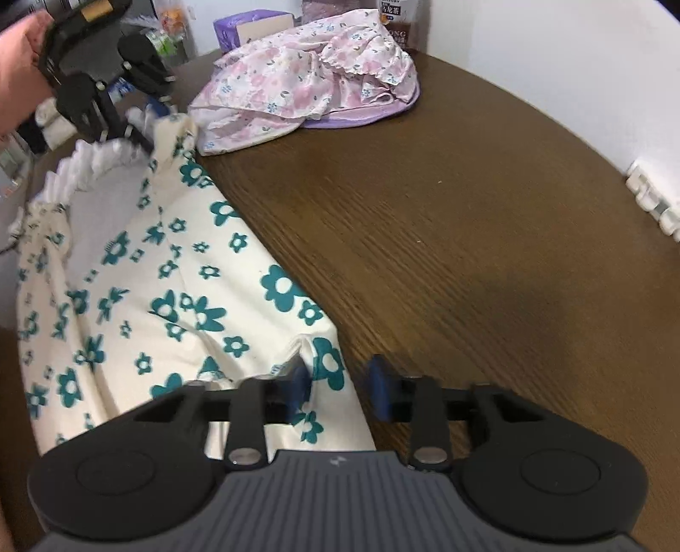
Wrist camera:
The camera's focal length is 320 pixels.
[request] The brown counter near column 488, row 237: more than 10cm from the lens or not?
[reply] yes
